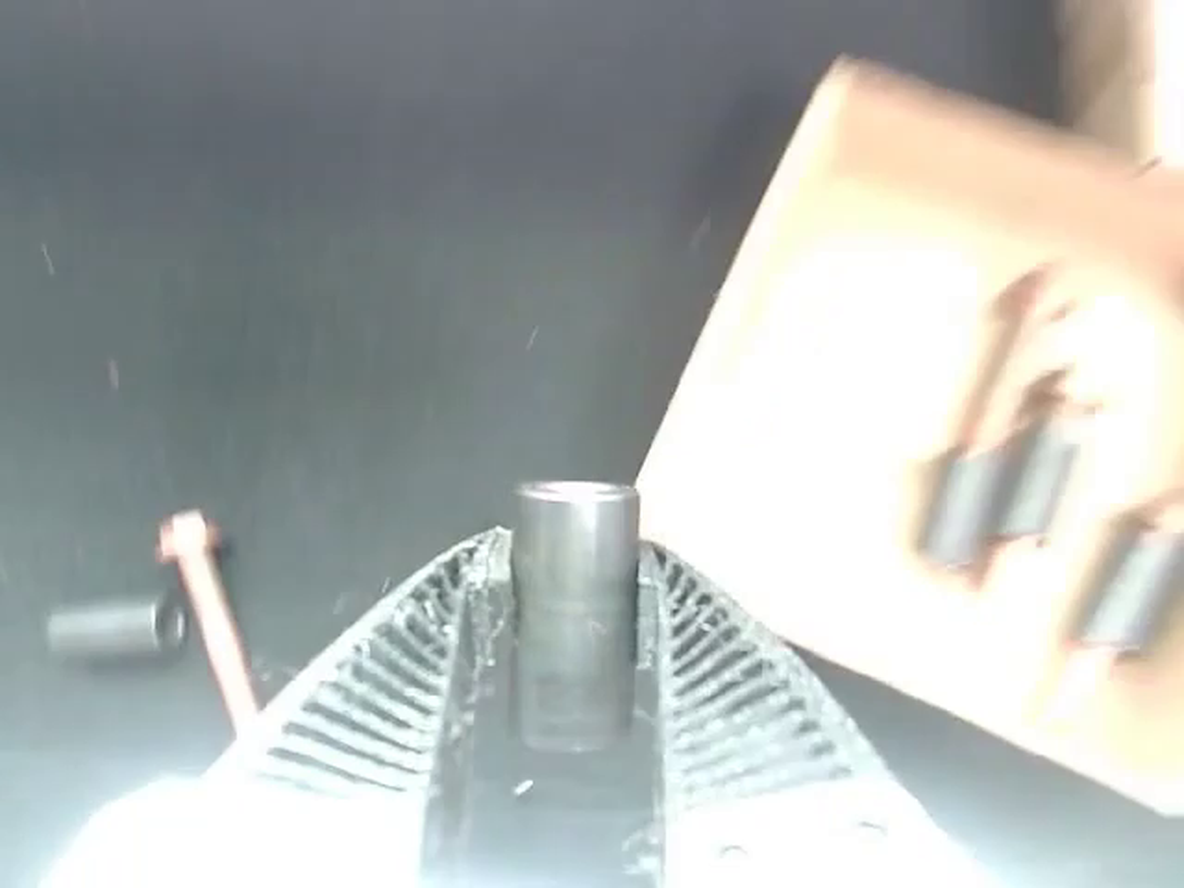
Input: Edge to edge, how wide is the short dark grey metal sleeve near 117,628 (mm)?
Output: Maybe 18 millimeters.
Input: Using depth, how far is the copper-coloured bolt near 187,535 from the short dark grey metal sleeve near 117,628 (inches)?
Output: About 1.6 inches.
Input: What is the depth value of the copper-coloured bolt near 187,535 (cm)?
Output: 26.2 centimeters.
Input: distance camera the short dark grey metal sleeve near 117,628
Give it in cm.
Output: The camera is 26.8 centimeters from the short dark grey metal sleeve near 117,628.
